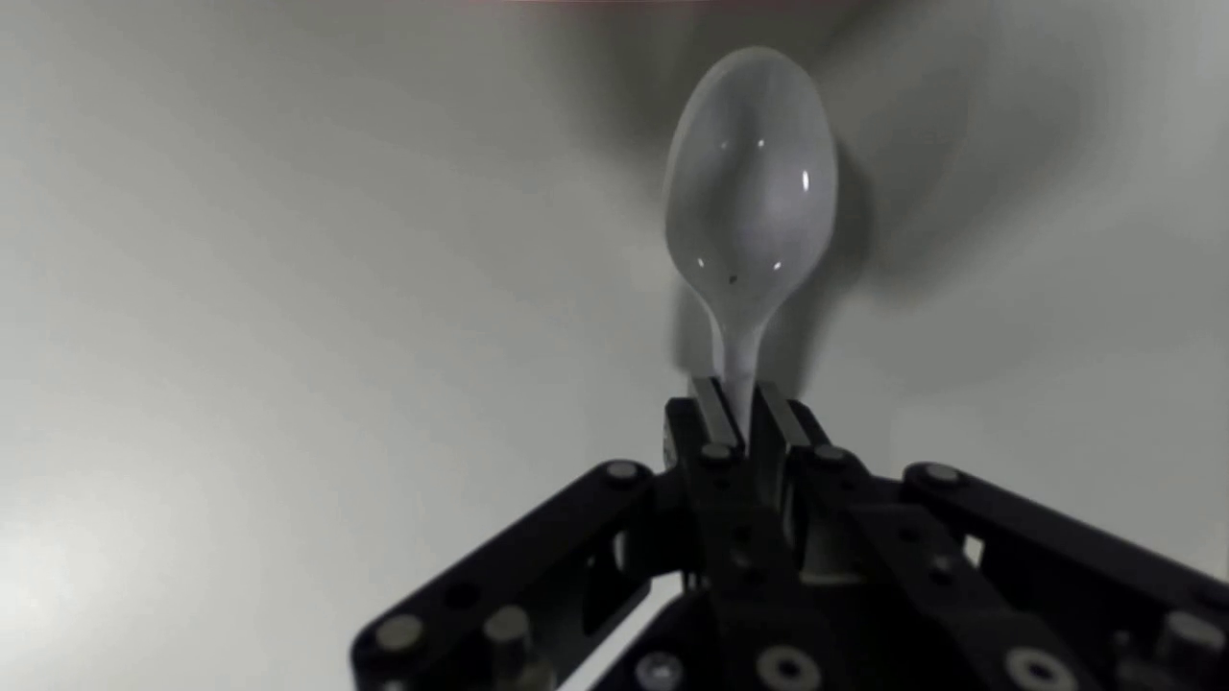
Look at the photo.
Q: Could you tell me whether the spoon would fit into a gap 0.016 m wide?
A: nope
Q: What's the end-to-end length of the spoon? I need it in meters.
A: 0.078 m
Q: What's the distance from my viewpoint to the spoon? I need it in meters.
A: 0.153 m
